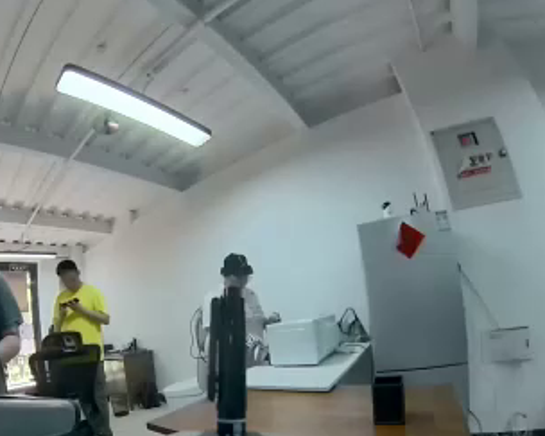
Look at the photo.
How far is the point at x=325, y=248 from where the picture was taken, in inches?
It's about 90.5 inches away.
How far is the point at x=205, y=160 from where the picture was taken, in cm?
I'd say 311.6 centimetres.
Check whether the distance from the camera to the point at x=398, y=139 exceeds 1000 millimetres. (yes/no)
Yes.
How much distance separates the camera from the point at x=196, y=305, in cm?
284.3 centimetres.
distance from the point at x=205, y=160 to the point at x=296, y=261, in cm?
approx 160.1 centimetres
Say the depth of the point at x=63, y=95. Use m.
1.768 metres.
